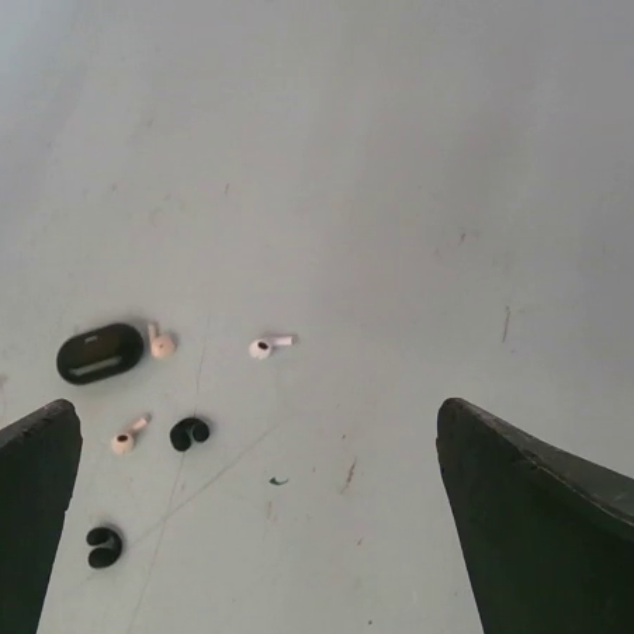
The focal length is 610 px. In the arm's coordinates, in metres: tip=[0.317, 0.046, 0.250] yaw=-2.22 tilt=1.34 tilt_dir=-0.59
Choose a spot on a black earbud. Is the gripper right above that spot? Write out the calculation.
Black earbud: pixel (106, 541)
Going straight down, the gripper lands at: (361, 536)
Offset right in the picture ≈ -0.166 m
Offset up in the picture ≈ 0.002 m
Picture right, in the arm's axes = (cos(yaw), sin(yaw)) = (cos(-2.22), sin(-2.22)) = (-0.605, -0.797)
Picture up, in the arm's axes = (-sin(yaw), cos(yaw)) = (0.797, -0.605)
Move = offset right * picture right + offset up * picture up = -0.166 * (-0.605, -0.797) + 0.002 * (0.797, -0.605) = (0.102, 0.131) m
Target = tip + move = (0.317, 0.046) + (0.102, 0.131) = (0.419, 0.177) m
Length of the move = sqrt(0.102^2 + 0.131^2) = 0.166 m
Lined up (within 0.02 m)? 0.166 >= 0.02, so no
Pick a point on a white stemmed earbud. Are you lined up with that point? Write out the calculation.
White stemmed earbud: pixel (159, 340)
Going straight down, the gripper lands at: (361, 536)
Offset right in the picture ≈ -0.134 m
Offset up in the picture ≈ 0.140 m
Picture right, in the arm's axes = (cos(yaw), sin(yaw)) = (cos(-2.22), sin(-2.22)) = (-0.605, -0.797)
Picture up, in the arm's axes = (-sin(yaw), cos(yaw)) = (0.797, -0.605)
Move = offset right * picture right + offset up * picture up = -0.134 * (-0.605, -0.797) + 0.140 * (0.797, -0.605) = (0.193, 0.022) m
Target = tip + move = (0.317, 0.046) + (0.193, 0.022) = (0.510, 0.068) m
Length of the move = sqrt(0.193^2 + 0.022^2) = 0.194 m
Lined up (within 0.02 m)? 0.194 >= 0.02, so no
